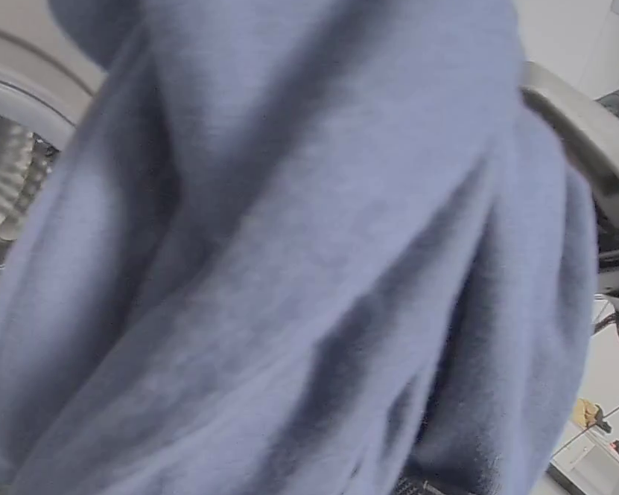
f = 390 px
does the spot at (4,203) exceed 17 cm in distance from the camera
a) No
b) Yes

b) Yes

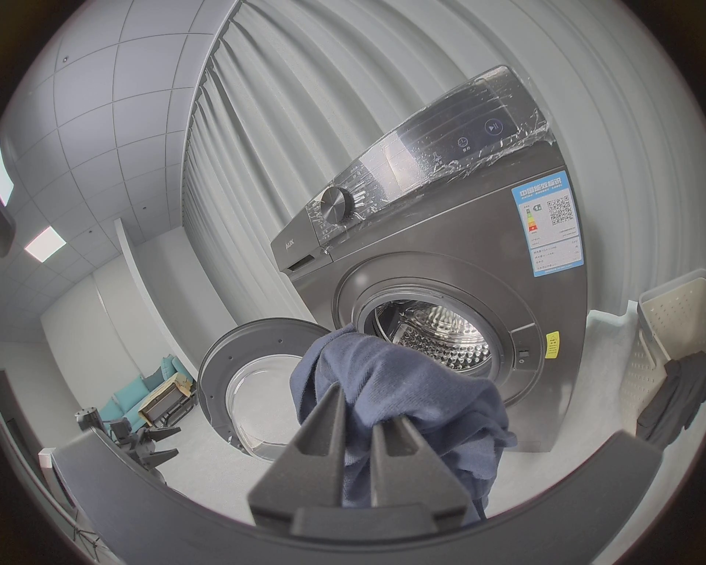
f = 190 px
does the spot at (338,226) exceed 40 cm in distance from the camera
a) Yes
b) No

b) No

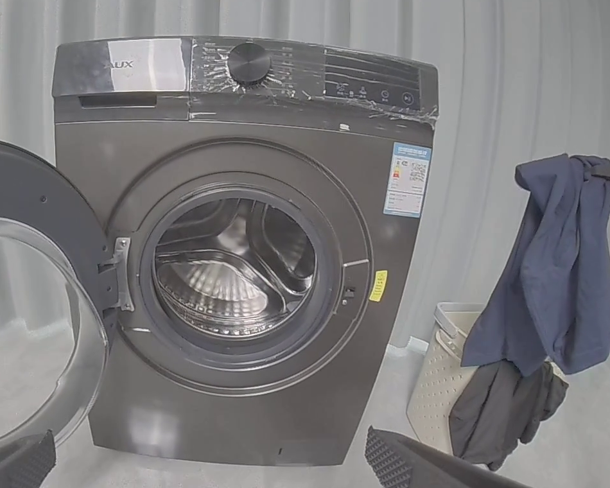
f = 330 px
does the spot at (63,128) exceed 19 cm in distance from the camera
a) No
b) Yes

b) Yes

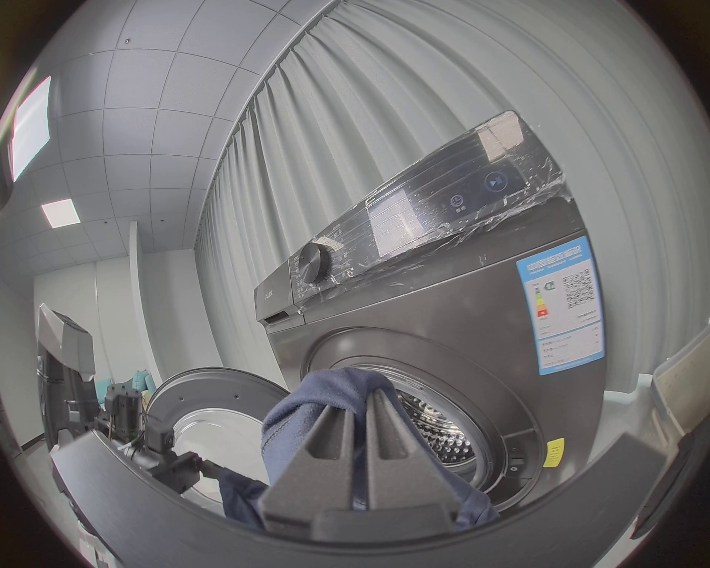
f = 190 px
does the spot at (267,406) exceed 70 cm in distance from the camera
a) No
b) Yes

a) No

